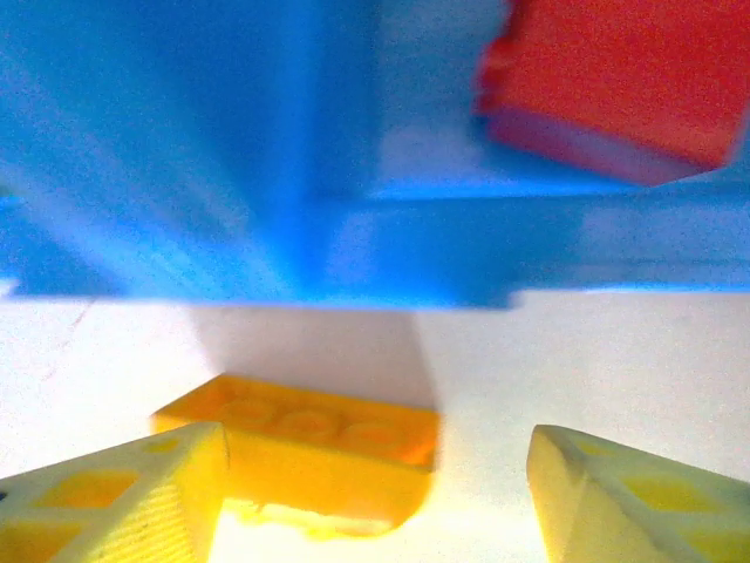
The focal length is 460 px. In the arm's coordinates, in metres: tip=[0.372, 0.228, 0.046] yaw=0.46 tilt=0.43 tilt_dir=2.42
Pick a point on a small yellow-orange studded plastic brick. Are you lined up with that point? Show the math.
Small yellow-orange studded plastic brick: at (314, 443)
Where the gripper would land: (388, 425)
Gap right in the image: about -0.016 m
Gap up in the image: about -0.002 m
Image right, in the arm's axes = (cos(yaw), sin(yaw)) = (cos(0.46), sin(0.46)) = (0.896, 0.444)
Image up, in the arm's axes = (-sin(yaw), cos(yaw)) = (-0.444, 0.896)
Move = gap right * image right + gap up * image up = -0.016 * (0.896, 0.444) + (-0.002) * (-0.444, 0.896) = (-0.013, -0.009) m
New position = tip + move = (0.372, 0.228) + (-0.013, -0.009) = (0.359, 0.219) m
Distance to move = sqrt((-0.013)^2 + (-0.009)^2) = 0.016 m
Lined up (within 0.02 m)? 0.016 < 0.02, so yes
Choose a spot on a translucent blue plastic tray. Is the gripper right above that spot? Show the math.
Translucent blue plastic tray: at (352, 252)
Where the gripper would land: (388, 425)
Gap right in the image: about -0.012 m
Gap up in the image: about 0.039 m
Image right, in the arm's axes = (cos(yaw), sin(yaw)) = (cos(0.46), sin(0.46)) = (0.896, 0.444)
Image up, in the arm's axes = (-sin(yaw), cos(yaw)) = (-0.444, 0.896)
Move = gap right * image right + gap up * image up = -0.012 * (0.896, 0.444) + 0.039 * (-0.444, 0.896) = (-0.028, 0.030) m
New position = tip + move = (0.372, 0.228) + (-0.028, 0.030) = (0.344, 0.258) m
Distance to move = sqrt((-0.028)^2 + 0.030^2) = 0.041 m
Lined up (within 0.02 m)? 0.041 >= 0.02, so no
